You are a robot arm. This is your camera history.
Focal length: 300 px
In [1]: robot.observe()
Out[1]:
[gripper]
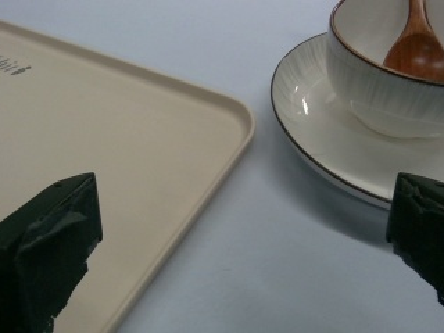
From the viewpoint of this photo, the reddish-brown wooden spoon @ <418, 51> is 193 mm away.
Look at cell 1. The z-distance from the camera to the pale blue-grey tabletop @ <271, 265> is 168 mm.
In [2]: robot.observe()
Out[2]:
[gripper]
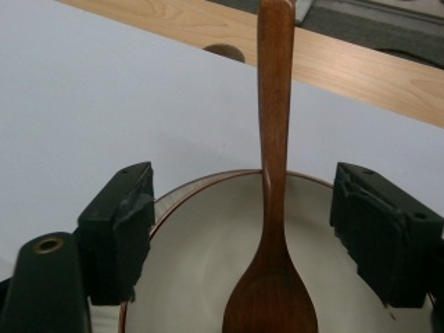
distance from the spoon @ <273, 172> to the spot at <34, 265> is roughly 91 mm
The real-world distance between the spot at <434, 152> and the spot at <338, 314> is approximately 161 mm.
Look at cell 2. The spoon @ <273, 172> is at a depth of 126 mm.
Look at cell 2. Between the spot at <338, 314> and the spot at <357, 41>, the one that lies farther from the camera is the spot at <357, 41>.
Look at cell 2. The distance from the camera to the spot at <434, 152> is 228 mm.
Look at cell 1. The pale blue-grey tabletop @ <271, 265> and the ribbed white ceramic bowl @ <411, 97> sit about 112 mm from each other.
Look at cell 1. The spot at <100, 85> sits 276 mm from the camera.
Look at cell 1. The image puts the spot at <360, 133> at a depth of 213 mm.
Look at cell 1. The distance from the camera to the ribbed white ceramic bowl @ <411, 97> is 149 mm.
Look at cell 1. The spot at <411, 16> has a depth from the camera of 200 mm.
